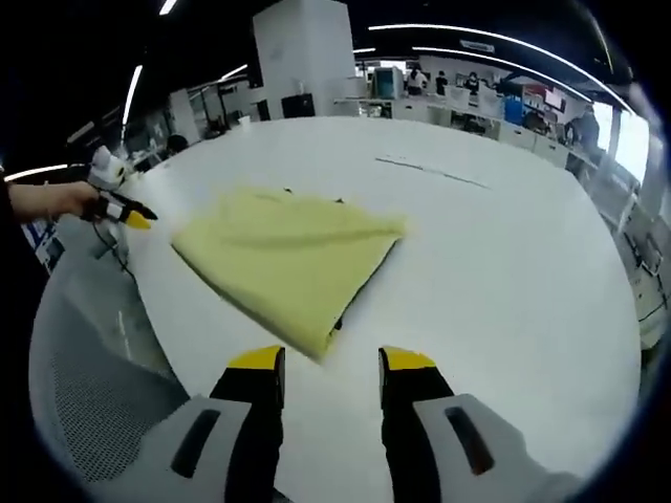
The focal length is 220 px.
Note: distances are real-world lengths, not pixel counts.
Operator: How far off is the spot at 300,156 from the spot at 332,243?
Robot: approx 41.5 centimetres
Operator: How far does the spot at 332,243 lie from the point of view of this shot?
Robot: Roughly 28.8 centimetres from the viewpoint.
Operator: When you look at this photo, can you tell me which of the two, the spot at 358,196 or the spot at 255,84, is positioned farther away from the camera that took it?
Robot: The more distant is the spot at 255,84.
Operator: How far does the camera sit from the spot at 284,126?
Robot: The spot at 284,126 sits about 107.6 centimetres away.
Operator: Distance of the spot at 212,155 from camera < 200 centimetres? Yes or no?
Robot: Yes
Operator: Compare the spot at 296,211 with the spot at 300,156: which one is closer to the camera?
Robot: I'd say the spot at 296,211.
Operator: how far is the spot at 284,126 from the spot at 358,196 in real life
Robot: About 96.9 centimetres.
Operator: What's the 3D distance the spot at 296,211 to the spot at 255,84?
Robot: It's about 369.2 centimetres.
